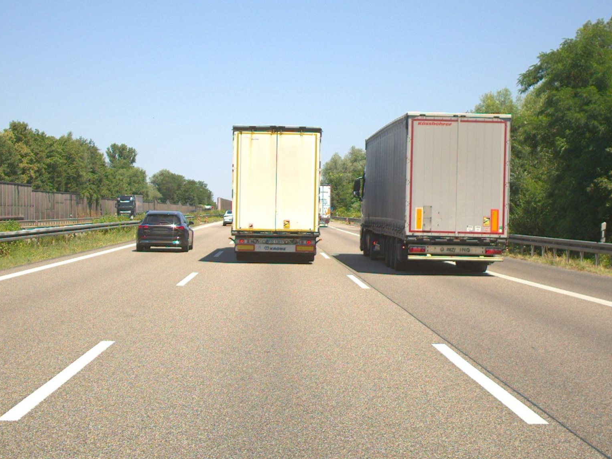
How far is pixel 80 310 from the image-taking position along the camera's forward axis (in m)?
20.4

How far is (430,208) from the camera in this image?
3252 centimetres

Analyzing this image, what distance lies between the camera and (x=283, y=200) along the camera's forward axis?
38.8 metres

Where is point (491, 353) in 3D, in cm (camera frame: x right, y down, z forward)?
(200, 133, 1490)

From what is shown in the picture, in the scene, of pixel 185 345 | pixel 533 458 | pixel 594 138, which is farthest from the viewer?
pixel 594 138

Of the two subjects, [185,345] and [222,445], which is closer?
[222,445]

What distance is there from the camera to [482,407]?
10773 millimetres

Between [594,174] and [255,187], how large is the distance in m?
17.4

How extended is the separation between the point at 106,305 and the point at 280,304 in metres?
2.81

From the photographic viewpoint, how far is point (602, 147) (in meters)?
49.9

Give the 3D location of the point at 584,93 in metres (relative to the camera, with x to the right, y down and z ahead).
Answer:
(10.35, -5.03, 51.23)

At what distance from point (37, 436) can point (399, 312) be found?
475 inches

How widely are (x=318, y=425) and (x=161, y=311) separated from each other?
10791 millimetres

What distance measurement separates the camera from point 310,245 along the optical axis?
1539 inches

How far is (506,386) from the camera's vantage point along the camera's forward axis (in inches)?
477

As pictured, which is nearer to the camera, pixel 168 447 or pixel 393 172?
pixel 168 447

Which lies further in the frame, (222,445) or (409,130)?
(409,130)

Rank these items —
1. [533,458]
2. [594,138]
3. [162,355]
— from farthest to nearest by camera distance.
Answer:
[594,138] > [162,355] > [533,458]

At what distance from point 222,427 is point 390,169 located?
32492mm

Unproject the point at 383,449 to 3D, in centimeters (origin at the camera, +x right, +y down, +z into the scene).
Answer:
(50, 141, 887)

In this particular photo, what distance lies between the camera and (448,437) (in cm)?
933

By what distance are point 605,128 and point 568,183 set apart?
2.52 meters

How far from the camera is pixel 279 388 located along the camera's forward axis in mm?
11668
